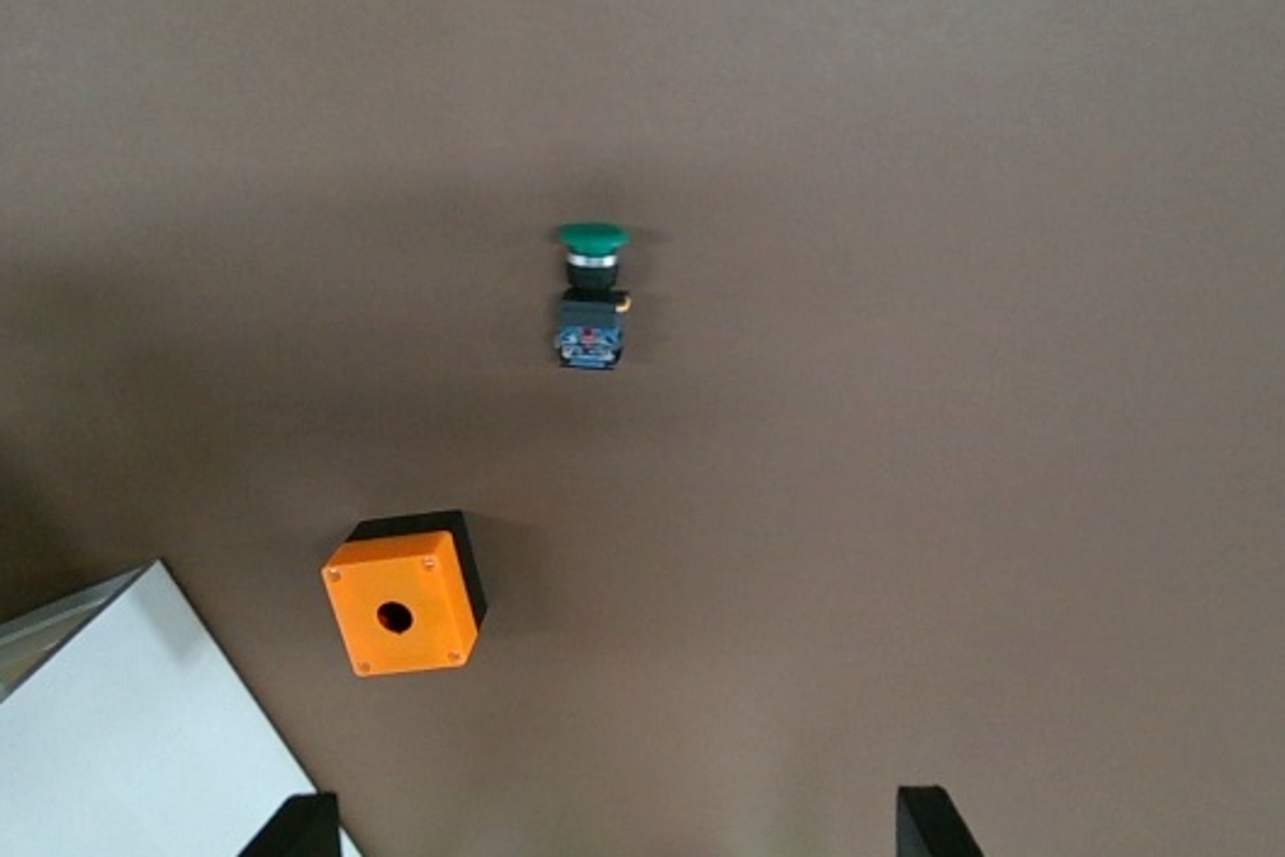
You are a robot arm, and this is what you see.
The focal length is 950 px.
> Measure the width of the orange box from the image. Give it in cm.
Approx. 8.8 centimetres.
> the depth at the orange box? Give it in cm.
Approx. 56.2 centimetres.
